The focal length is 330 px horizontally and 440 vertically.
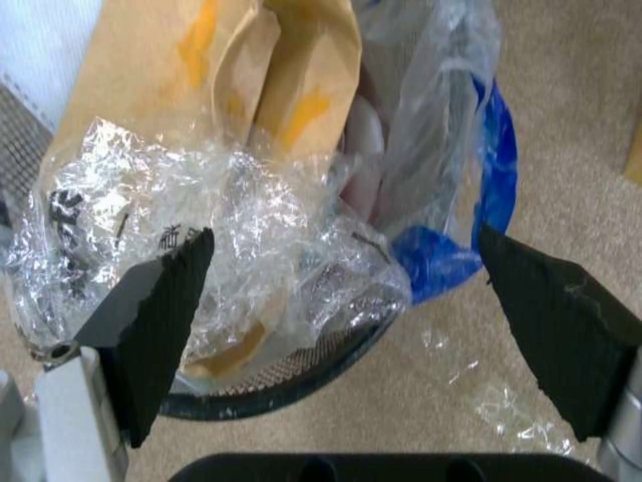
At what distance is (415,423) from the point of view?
38.7 centimetres

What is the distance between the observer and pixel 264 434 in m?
0.40

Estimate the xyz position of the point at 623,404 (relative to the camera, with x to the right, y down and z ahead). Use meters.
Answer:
(0.063, 0.026, 0.069)

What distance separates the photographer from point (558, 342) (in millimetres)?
82

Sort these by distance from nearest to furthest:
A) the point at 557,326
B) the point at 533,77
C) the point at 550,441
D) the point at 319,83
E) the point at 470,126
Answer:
the point at 557,326 < the point at 470,126 < the point at 319,83 < the point at 550,441 < the point at 533,77

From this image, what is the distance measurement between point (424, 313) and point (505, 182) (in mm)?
240

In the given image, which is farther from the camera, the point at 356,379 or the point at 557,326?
the point at 356,379

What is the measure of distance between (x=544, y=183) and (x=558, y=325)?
0.44m

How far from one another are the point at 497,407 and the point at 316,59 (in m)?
0.36

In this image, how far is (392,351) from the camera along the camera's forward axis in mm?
410

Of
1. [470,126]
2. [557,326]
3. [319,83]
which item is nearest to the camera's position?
[557,326]

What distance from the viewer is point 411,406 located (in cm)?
39.2

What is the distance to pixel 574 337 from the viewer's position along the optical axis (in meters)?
0.08

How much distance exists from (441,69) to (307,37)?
0.289 feet

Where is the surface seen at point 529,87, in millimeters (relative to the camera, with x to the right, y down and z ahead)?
(304, -168, 479)

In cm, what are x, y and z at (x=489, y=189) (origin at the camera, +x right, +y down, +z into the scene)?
(10.0, -2.3, 19.6)

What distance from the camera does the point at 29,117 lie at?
0.550ft

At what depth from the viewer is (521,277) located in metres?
0.10

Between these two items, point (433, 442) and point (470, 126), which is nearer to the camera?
point (470, 126)

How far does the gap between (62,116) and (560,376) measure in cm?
22.4

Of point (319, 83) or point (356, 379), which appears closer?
point (319, 83)

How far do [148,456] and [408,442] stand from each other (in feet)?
1.07

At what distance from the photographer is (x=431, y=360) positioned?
1.319ft
